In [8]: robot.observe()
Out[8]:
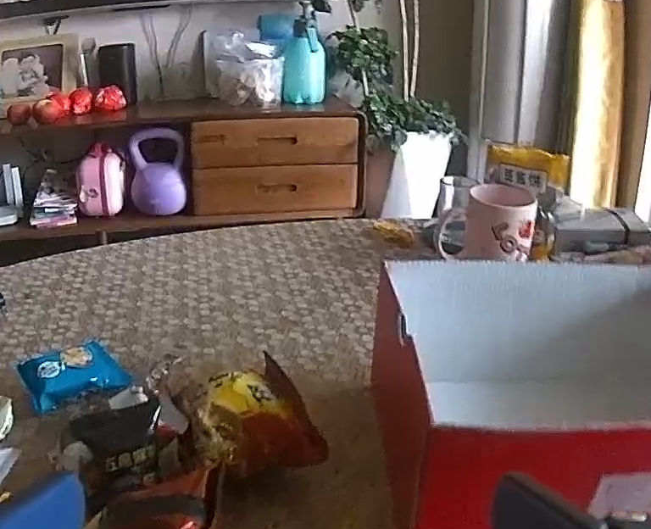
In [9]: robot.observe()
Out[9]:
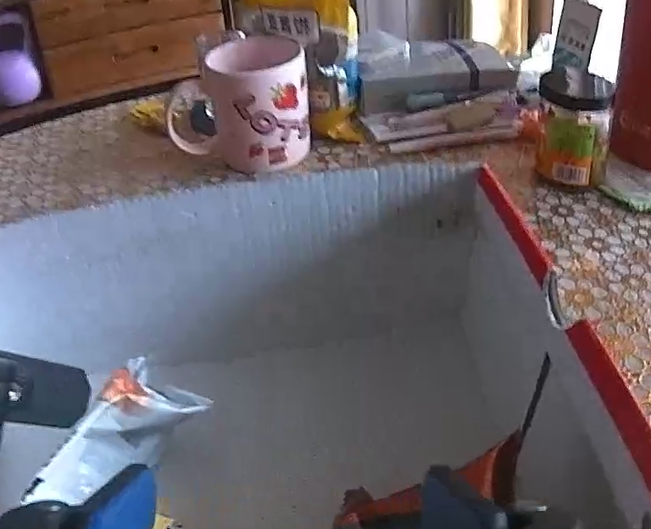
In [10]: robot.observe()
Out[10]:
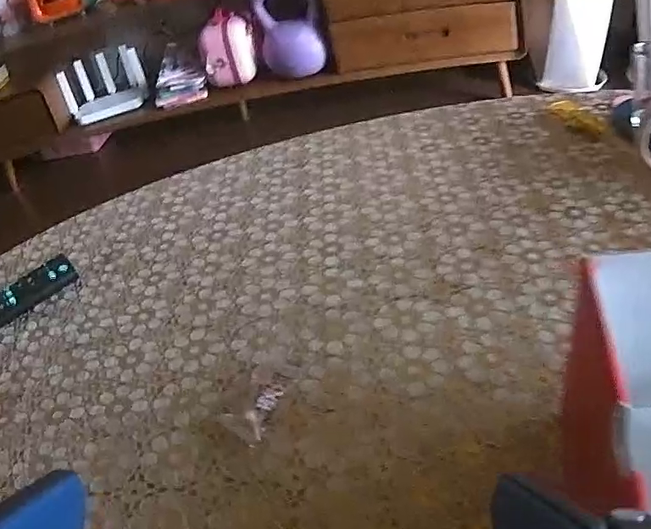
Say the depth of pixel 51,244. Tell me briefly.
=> 0.60 m or so.
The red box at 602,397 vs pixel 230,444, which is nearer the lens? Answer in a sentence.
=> Pretty sure it's the red box at 602,397.
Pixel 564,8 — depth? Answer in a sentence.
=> I'd estimate 1.53 m.
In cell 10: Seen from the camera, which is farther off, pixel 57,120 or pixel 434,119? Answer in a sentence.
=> Pixel 57,120 is further.
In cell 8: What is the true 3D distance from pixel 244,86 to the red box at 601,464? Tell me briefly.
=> ~1.70 m
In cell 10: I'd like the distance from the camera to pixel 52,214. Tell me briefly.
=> Roughly 1.76 m from the viewpoint.
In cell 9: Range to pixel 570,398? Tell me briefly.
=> Estimated at 0.22 m.
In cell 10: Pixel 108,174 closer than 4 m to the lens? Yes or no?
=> Yes.
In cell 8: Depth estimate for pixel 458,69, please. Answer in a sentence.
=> The camera is 2.07 m from pixel 458,69.
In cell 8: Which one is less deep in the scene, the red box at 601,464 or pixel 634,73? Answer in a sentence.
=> The red box at 601,464 is nearer.
